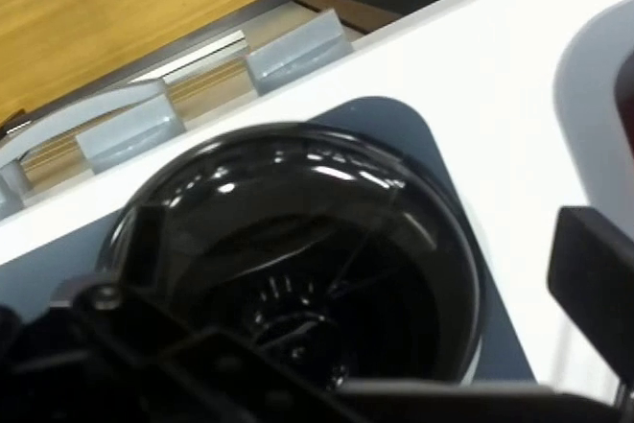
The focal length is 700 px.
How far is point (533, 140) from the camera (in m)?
0.210
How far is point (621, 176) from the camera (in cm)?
21.3
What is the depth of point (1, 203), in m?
0.239
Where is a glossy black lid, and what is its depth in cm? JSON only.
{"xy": [292, 236], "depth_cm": 20.2}
